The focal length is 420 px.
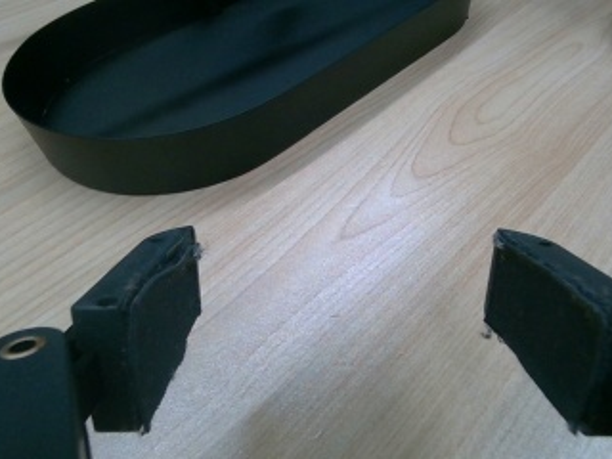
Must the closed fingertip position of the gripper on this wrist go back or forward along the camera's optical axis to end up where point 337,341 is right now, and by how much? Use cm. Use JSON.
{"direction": "forward", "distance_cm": 2.0}

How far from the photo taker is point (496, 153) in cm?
18.5

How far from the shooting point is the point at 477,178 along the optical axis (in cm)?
17.6

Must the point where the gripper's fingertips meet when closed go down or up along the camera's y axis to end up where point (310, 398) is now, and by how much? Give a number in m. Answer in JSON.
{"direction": "down", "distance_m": 0.042}

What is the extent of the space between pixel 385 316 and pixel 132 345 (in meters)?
0.089

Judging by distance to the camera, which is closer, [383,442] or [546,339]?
[546,339]

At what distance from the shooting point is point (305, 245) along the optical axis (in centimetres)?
15.9

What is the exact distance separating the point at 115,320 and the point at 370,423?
0.081m

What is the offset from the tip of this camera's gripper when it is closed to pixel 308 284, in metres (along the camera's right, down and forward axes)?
(-0.008, 0.012, 0.034)

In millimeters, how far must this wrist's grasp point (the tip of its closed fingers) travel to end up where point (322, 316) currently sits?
34

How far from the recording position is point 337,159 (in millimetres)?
189

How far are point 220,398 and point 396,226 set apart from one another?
89 millimetres

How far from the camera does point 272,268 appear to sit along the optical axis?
15.3 centimetres

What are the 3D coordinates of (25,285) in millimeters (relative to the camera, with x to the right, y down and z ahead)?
(-104, 21, 153)

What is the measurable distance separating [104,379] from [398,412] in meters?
0.083

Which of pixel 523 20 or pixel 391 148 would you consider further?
pixel 523 20

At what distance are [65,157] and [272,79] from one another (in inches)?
4.49

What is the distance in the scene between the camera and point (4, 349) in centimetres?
6.2

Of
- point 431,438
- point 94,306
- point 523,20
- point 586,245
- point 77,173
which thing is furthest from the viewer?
point 523,20

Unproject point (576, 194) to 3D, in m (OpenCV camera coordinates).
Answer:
(0.110, -0.014, 0.167)

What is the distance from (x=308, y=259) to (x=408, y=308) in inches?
1.57

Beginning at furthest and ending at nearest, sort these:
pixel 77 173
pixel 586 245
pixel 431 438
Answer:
pixel 77 173
pixel 586 245
pixel 431 438

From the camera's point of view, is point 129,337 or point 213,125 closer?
point 129,337

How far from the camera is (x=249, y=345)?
0.440 ft

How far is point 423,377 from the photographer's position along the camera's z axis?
125 mm

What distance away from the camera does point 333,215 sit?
0.168m

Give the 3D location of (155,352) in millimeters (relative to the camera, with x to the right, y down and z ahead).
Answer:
(-28, 23, 78)
